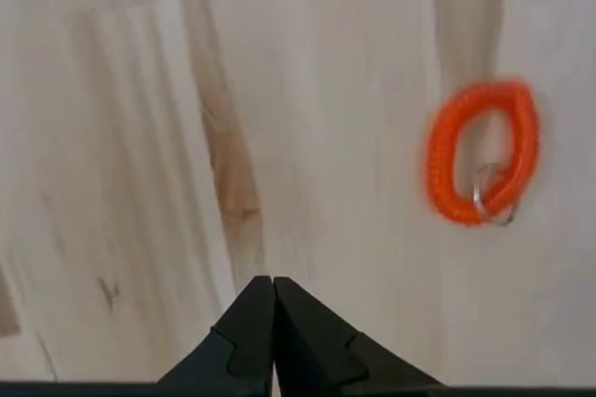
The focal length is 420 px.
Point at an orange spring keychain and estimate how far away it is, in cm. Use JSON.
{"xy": [505, 97], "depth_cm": 15.7}
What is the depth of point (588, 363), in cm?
18.9
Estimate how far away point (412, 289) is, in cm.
17.4
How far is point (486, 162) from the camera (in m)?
0.165
